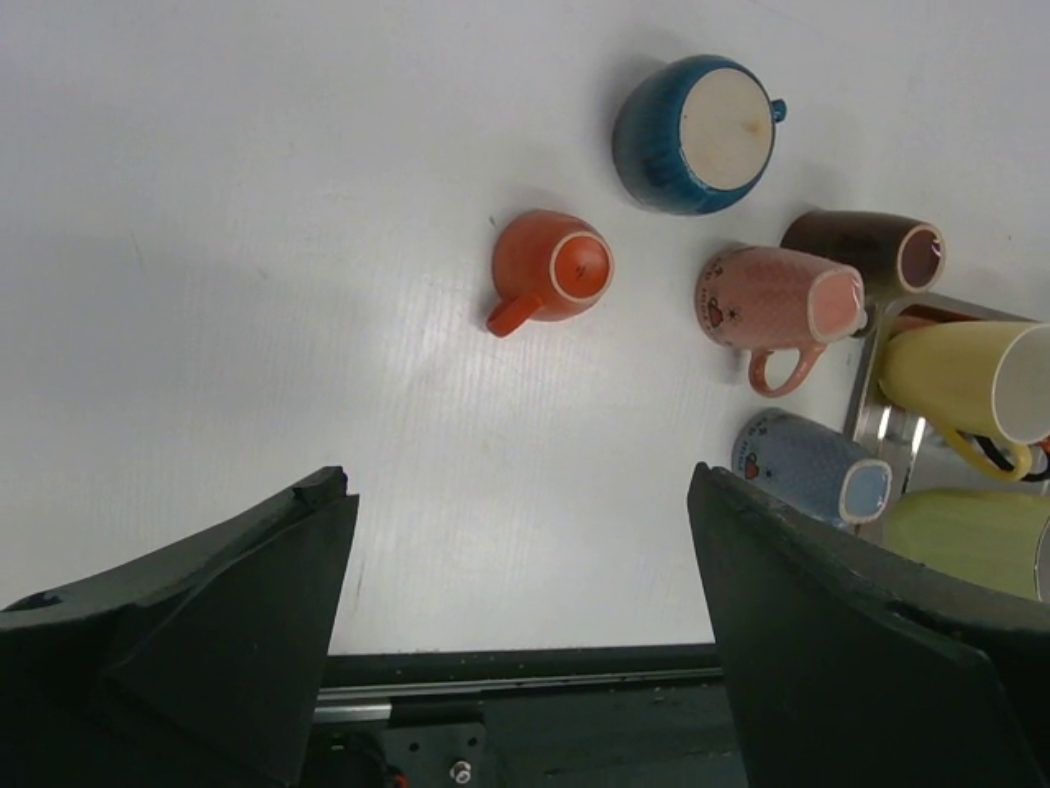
What's the distance to the orange mug seen at (552, 261) from the camera position, in cm? A rough figure will do. Spell it out.
Answer:
Thirty-three centimetres
What's the actual width across the blue mug seen at (694, 135), in cm? A rough figure will do. Spell it out.
Answer:
Nine centimetres
What's the grasp width for the orange mug seen at (552, 261), in cm? A rough figure will do. Spell it out.
Answer:
Seven centimetres
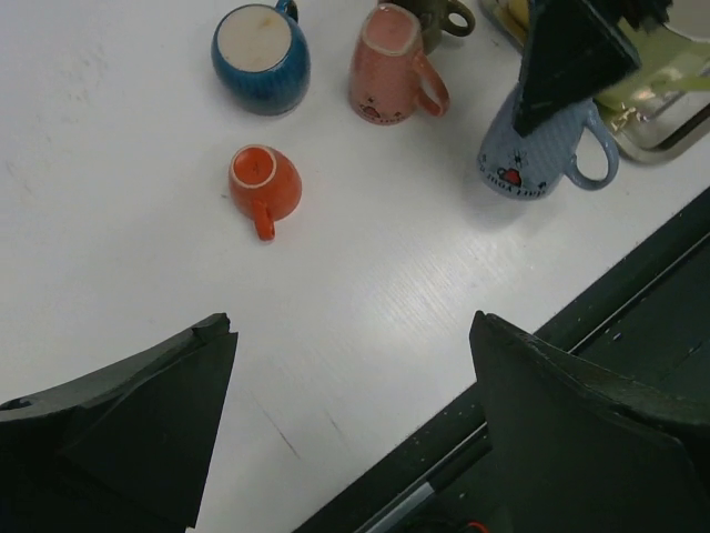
What's the distance to the metal tray seen at (655, 136) from the camera position, in cm? A rough figure will do. Spell it out.
Answer:
Forty centimetres
